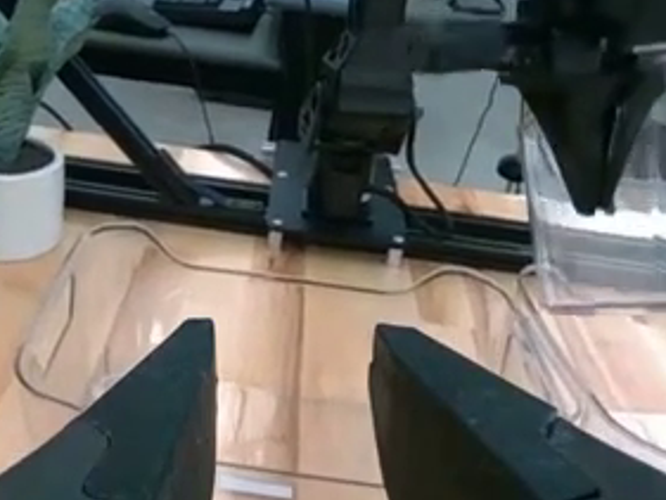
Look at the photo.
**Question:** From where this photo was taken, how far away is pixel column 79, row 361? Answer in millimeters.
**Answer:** 501

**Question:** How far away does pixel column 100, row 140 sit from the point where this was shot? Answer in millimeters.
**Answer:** 778

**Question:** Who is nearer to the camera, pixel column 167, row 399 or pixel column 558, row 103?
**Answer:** pixel column 167, row 399

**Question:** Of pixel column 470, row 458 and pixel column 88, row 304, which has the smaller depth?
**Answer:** pixel column 470, row 458

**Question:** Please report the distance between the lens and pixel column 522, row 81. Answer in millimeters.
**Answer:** 372

